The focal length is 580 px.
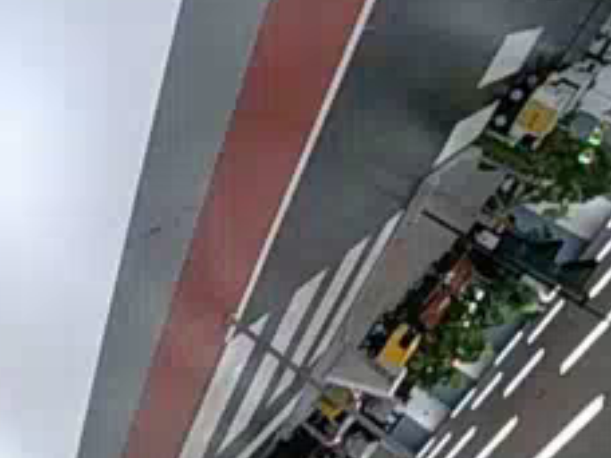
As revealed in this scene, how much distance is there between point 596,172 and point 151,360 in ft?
25.495

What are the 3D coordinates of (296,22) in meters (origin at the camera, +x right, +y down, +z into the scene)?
(-0.045, -0.795, 2.302)

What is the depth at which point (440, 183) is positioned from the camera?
7456 millimetres

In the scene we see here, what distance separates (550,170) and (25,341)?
8924 mm

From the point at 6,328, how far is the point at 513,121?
8726 mm

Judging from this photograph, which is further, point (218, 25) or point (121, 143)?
point (218, 25)

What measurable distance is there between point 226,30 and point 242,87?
1.015 ft

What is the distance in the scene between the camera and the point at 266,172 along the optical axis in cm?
285.7

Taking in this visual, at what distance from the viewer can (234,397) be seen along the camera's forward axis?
4.974 m

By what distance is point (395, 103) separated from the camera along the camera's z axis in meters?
4.133

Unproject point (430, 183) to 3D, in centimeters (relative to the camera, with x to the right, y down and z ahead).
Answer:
(133.1, -49.3, 674.9)

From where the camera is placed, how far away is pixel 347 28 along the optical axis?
275.7cm

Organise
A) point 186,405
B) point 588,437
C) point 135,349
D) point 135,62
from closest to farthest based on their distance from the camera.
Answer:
point 135,62 → point 135,349 → point 186,405 → point 588,437

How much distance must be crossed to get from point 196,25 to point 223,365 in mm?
2856

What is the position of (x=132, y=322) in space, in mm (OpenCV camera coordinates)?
(-763, 415, 2472)

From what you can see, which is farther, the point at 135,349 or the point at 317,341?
the point at 317,341

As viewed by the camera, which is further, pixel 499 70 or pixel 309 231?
pixel 499 70

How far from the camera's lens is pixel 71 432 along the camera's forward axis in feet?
2.009

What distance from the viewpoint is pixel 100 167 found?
0.419 m

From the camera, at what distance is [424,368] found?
414.99 inches

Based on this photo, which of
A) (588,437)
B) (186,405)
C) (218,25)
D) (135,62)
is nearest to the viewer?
(135,62)

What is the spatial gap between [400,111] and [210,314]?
210.9cm

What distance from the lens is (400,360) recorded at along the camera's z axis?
28.683 ft
